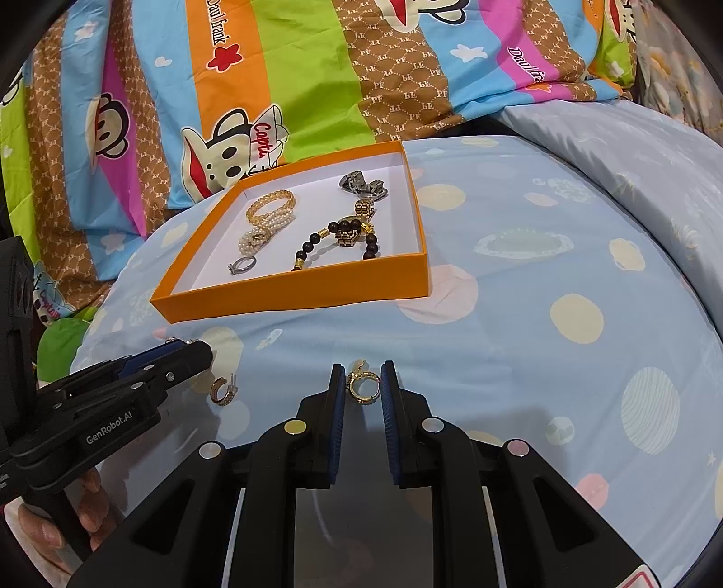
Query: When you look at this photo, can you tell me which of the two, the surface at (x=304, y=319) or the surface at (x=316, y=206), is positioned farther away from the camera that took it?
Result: The surface at (x=316, y=206).
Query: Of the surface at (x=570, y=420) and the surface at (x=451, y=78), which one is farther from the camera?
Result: The surface at (x=451, y=78).
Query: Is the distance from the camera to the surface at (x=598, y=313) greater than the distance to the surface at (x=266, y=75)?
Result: No.
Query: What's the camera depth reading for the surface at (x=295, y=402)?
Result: 13.2cm.
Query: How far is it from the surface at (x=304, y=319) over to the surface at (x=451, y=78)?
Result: 42.7cm.
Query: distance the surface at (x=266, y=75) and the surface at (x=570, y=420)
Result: 56.5cm.
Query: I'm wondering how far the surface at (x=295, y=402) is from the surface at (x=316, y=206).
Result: 19.4cm.
